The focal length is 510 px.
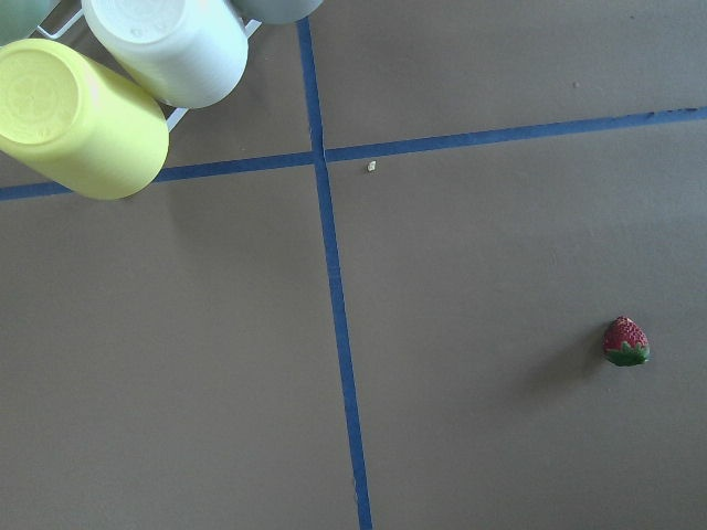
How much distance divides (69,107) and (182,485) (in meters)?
0.285

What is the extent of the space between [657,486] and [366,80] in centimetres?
39.1

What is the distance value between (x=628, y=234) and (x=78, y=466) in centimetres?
45.7

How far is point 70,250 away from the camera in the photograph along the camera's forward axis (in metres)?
0.384

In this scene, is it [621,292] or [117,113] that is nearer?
[117,113]

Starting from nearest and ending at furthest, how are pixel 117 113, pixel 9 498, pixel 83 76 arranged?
pixel 83 76
pixel 117 113
pixel 9 498

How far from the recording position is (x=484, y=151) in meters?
0.397

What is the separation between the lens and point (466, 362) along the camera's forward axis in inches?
15.62

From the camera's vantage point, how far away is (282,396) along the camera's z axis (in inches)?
15.41

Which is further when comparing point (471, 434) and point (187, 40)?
point (471, 434)

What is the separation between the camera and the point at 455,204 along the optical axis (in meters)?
0.396

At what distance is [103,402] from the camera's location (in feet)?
1.267

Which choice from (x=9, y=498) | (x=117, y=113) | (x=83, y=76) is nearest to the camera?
(x=83, y=76)

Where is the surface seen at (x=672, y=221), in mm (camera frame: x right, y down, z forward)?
(250, -37, 403)

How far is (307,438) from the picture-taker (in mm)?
392

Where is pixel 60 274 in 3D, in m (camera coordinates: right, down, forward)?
(-0.220, 0.005, 0.384)

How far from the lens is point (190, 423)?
38.9cm

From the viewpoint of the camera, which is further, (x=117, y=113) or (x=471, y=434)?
(x=471, y=434)

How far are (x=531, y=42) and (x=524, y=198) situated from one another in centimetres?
12.1

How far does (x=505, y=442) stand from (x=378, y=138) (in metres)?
0.254

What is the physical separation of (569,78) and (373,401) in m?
0.292

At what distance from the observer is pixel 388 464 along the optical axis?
0.395 meters

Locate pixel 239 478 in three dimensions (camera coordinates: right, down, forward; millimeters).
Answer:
(-87, 160, 391)
